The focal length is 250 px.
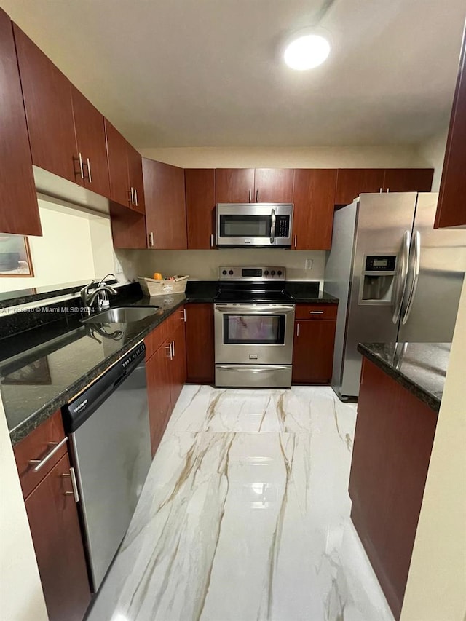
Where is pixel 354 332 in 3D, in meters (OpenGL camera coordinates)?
(1.10, -0.20, -2.29)

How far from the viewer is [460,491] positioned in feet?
1.67

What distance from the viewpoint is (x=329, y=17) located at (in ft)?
4.05

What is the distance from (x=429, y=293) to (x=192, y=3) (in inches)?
95.8

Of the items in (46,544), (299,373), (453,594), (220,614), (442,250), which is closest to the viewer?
(453,594)

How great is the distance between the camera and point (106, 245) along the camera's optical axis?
88.8 inches

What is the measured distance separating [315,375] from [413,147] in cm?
260

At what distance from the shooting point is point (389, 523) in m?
0.99

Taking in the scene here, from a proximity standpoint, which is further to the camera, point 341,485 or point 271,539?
point 341,485

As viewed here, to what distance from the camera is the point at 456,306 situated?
88.0 inches

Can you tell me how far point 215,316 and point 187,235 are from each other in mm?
913

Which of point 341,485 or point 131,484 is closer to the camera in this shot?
point 131,484

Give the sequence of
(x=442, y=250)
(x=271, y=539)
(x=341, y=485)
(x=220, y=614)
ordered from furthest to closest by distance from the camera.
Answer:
(x=442, y=250) → (x=341, y=485) → (x=271, y=539) → (x=220, y=614)

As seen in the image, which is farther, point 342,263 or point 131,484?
point 342,263

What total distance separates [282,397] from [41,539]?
2.02 meters

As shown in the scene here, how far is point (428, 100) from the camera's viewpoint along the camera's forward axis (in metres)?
1.88

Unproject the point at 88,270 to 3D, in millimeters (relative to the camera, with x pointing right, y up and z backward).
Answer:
(-1216, 337, -2125)

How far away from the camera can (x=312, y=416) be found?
85.4 inches

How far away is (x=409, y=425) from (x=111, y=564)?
1385 millimetres

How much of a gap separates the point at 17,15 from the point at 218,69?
101 centimetres

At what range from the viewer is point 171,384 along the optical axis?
2.09 m

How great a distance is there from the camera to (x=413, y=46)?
140cm

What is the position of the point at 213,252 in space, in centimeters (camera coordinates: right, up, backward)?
(-23, 69, -299)
